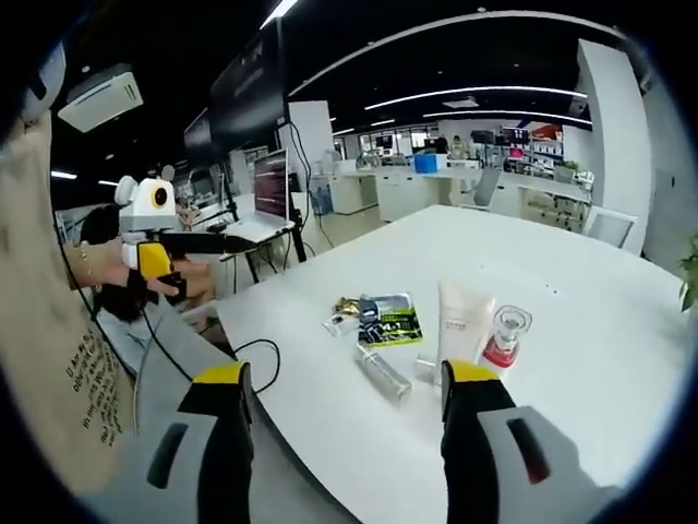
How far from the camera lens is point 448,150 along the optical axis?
4.969 metres

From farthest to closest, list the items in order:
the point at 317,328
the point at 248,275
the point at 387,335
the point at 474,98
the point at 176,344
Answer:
1. the point at 474,98
2. the point at 248,275
3. the point at 317,328
4. the point at 387,335
5. the point at 176,344

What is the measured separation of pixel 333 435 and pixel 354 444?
34 mm

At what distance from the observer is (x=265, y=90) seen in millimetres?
453

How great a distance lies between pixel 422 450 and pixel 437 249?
1.952ft

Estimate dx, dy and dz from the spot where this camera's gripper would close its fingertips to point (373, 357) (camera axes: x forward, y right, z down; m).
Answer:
(0.205, 0.030, 0.094)

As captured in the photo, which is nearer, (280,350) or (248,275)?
(280,350)

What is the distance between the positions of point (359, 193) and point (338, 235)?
121.4 cm

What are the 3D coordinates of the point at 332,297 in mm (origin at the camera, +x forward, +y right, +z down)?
(551, -36, 87)

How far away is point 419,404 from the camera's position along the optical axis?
0.878 ft

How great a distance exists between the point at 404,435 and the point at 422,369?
0.117 meters

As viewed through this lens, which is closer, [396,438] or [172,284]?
[396,438]

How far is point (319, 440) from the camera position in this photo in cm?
23.8

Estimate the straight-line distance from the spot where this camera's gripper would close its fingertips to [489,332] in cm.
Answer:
15.0

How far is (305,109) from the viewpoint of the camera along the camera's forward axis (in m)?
3.981

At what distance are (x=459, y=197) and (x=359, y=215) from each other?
5.444 feet

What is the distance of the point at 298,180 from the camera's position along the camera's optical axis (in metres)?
4.296

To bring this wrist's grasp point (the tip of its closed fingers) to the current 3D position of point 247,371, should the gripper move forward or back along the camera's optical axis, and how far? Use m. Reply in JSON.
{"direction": "back", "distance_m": 0.033}

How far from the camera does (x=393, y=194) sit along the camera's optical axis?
9.680ft

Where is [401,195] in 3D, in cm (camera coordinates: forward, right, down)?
(284.7, 71.5, -85.1)

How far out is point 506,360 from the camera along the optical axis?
17.0cm

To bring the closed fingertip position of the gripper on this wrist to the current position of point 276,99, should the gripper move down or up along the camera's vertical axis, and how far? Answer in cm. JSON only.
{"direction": "up", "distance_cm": 45.3}

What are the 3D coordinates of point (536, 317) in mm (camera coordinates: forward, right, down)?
(345, 392, 116)

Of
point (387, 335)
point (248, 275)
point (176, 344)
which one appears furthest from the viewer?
point (248, 275)

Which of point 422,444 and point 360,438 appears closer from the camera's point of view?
point 422,444

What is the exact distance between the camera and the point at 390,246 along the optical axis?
770mm

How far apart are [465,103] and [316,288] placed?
20.686ft
